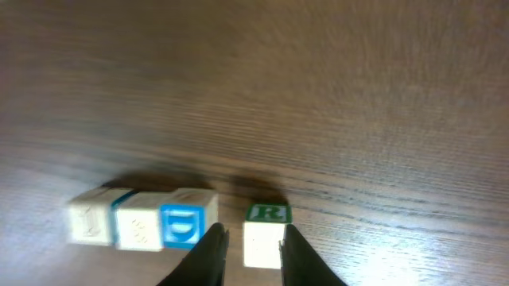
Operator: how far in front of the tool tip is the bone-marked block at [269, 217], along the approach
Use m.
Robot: around 0.057m
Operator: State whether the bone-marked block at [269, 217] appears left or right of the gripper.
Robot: right
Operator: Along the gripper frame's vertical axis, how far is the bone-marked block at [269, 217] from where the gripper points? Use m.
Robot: down 0.040m
